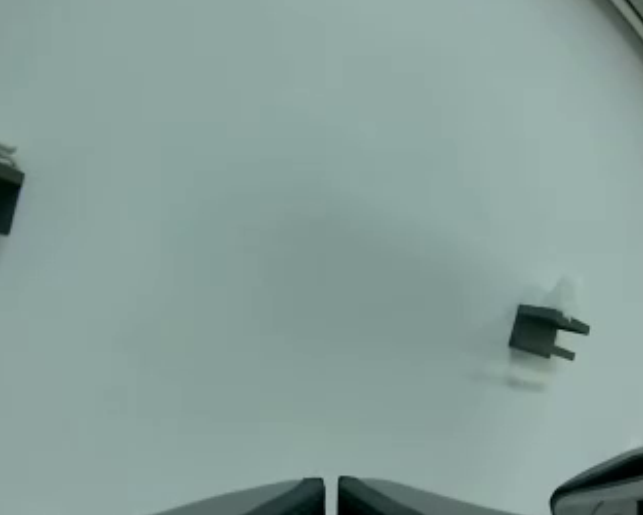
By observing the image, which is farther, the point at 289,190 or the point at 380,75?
the point at 380,75

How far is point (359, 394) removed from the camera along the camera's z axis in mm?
509

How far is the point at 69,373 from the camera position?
1.273ft

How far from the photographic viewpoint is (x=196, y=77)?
1.550 feet

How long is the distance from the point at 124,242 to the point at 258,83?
32.6 cm

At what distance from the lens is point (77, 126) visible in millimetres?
420

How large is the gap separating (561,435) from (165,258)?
1.06m

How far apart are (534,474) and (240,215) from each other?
0.98 metres

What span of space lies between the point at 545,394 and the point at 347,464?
0.55 metres

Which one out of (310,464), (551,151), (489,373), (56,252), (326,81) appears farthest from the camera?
(551,151)

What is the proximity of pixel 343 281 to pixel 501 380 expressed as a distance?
1.432ft

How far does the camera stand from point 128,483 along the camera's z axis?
15.36 inches

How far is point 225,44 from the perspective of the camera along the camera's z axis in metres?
0.49

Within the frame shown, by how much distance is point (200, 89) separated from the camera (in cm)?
47.3

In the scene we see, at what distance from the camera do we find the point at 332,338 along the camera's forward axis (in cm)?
50.3

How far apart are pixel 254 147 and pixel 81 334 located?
39.3cm

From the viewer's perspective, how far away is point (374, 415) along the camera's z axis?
51.3 cm

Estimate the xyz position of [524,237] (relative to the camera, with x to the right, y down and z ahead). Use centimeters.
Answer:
(44.6, -5.8, 62.6)

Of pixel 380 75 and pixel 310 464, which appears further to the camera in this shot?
pixel 380 75

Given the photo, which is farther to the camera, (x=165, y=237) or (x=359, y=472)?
(x=359, y=472)

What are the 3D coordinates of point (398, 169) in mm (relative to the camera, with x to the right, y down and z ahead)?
(135, -158, 552)

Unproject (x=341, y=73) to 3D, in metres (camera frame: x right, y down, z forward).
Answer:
(0.033, -0.330, 0.536)

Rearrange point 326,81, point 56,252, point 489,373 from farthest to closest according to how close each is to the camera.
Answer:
point 489,373 > point 326,81 > point 56,252
